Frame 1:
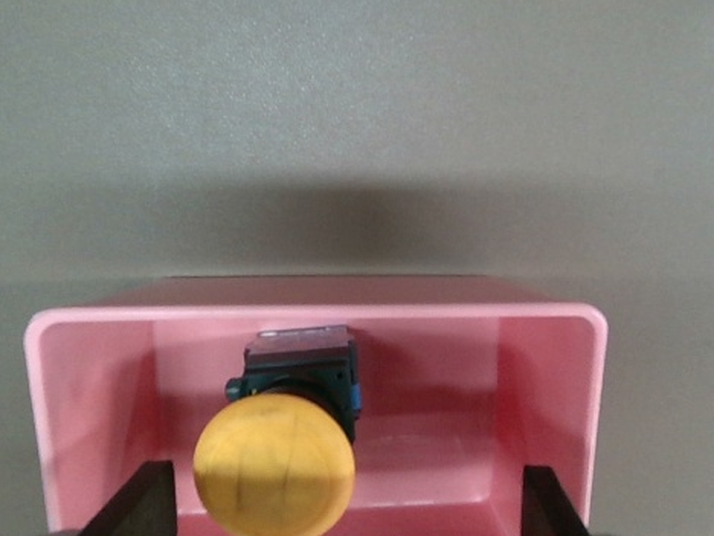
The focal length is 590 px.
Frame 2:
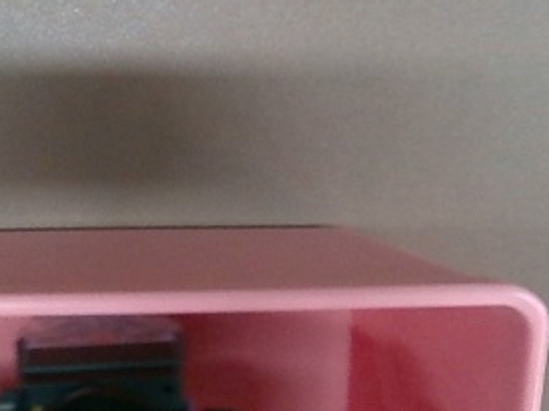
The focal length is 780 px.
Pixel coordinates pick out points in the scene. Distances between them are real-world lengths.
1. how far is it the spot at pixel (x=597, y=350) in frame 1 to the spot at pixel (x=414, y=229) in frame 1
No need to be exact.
around 0.08 m
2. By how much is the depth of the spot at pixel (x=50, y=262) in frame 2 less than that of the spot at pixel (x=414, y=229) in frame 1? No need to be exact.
0.07 m
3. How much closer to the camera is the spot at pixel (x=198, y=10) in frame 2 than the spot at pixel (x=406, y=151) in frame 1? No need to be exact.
0.03 m
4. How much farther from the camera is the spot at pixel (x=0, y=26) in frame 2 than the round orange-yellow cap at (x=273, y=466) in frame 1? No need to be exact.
0.03 m
